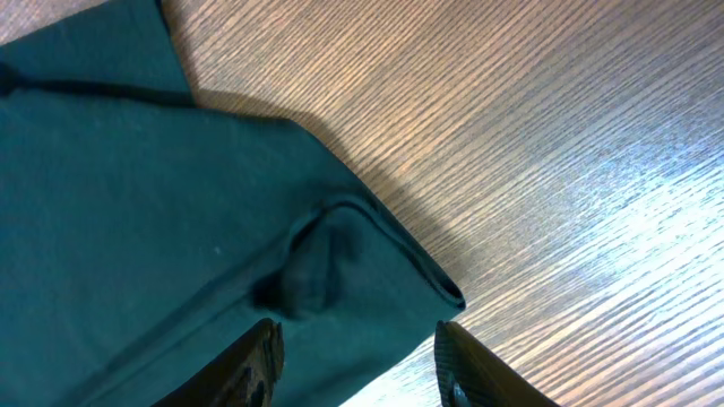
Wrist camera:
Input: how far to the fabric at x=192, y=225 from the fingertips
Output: Approximately 0.157 meters
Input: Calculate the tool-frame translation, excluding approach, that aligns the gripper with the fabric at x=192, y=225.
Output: 0.098 meters left and 0.031 meters down
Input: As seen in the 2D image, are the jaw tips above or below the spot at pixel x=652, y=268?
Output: Below
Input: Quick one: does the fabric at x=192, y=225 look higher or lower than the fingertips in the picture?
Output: Higher
